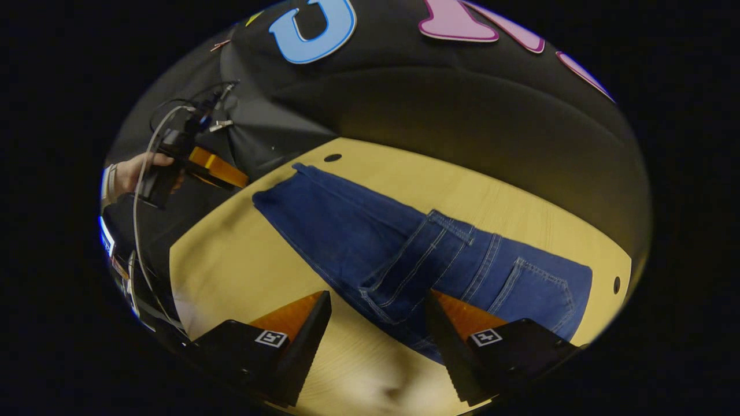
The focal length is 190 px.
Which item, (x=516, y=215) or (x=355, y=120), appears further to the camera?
(x=355, y=120)

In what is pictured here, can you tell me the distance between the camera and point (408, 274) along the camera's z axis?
185mm

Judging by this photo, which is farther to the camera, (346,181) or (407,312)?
(346,181)

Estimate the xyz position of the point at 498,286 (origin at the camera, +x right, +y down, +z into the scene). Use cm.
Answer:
(13.7, 9.0, 15.0)

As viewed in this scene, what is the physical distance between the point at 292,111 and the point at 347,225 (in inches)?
24.73

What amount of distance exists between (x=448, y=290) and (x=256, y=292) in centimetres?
27.1

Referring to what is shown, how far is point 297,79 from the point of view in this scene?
40.8cm

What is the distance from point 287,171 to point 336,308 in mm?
447

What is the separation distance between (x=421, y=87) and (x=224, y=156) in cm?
121.2

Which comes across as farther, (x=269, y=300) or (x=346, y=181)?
(x=346, y=181)

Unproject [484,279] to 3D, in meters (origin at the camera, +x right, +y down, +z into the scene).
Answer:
(0.122, 0.082, 0.160)

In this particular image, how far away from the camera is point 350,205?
330 millimetres

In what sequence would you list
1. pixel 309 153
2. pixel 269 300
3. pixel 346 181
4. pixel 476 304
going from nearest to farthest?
pixel 476 304 < pixel 269 300 < pixel 346 181 < pixel 309 153

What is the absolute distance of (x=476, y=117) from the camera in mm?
248

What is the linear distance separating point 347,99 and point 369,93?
89 millimetres

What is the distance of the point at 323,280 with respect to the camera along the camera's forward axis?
233 millimetres

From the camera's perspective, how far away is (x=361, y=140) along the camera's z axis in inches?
22.51

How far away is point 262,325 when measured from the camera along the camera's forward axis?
0.251 feet

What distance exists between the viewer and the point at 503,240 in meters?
0.179

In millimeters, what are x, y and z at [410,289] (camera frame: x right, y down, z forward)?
(41, 92, 176)

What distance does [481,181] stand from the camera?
1.129ft

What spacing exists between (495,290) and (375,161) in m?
0.415

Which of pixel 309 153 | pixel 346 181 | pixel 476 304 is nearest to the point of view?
pixel 476 304
